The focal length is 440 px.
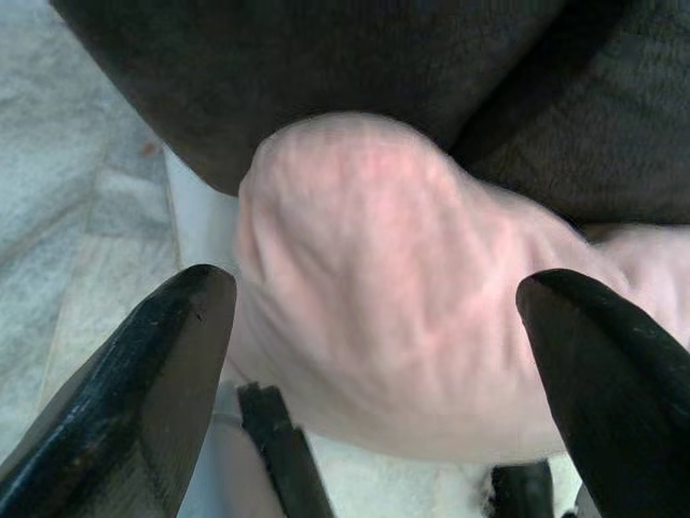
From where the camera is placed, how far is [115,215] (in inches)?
19.72

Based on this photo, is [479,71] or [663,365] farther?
[479,71]

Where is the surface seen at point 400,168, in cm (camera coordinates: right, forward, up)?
(2.0, 16.6, 3.3)

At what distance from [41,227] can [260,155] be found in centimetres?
43.5

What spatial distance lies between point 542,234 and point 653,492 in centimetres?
15.1

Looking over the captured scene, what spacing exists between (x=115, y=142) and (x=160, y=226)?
0.383 feet

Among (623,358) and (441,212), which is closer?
(623,358)

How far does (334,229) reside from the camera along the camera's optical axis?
0.170m

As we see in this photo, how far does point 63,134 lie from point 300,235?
1.570 ft

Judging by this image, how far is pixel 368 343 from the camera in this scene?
19.2 cm

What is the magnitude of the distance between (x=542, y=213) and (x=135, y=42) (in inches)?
7.90

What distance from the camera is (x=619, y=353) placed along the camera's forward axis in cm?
6.7

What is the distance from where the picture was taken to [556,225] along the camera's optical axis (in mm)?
207

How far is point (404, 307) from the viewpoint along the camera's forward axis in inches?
7.12

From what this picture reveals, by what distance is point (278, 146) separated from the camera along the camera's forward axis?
169 millimetres

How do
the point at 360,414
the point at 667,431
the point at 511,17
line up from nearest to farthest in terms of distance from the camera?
the point at 667,431 → the point at 511,17 → the point at 360,414

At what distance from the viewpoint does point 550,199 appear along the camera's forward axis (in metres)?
0.221

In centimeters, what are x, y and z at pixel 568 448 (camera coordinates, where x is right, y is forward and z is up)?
(4.2, 8.3, -3.7)

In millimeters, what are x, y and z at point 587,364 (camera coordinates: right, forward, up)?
(41, 75, -19)

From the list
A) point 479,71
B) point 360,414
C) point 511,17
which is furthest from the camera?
point 360,414

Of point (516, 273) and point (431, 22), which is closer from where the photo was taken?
point (431, 22)

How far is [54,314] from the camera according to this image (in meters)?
0.464

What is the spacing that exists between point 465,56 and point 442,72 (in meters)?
0.011
